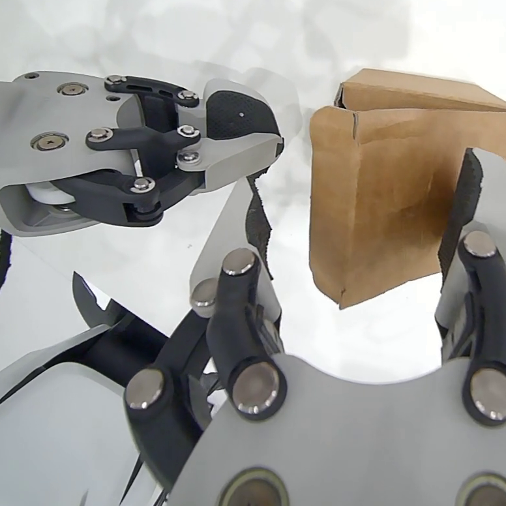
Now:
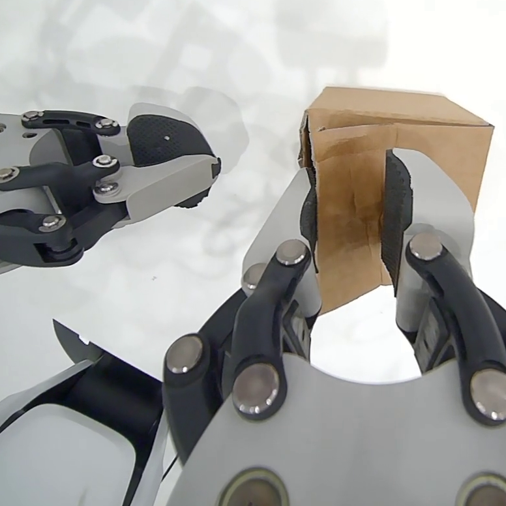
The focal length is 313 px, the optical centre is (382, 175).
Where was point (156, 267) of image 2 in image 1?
[198, 237]
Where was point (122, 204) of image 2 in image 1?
[201, 173]
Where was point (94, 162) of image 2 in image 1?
[179, 131]
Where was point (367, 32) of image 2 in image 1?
[431, 27]
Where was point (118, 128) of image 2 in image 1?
[197, 101]
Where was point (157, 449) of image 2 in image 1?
hidden
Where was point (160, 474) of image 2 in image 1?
hidden
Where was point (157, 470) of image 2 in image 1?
hidden
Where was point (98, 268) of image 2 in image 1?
[141, 233]
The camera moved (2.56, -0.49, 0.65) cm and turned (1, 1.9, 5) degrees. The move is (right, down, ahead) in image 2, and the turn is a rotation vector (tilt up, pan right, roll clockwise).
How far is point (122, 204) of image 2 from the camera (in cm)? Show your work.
Same point in image 1: (201, 173)
Lens distortion: too large to triangulate
Depth ≈ 13.2 cm
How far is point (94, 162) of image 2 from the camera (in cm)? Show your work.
Same point in image 1: (179, 131)
Lens distortion: too large to triangulate
Depth ≈ 12.9 cm
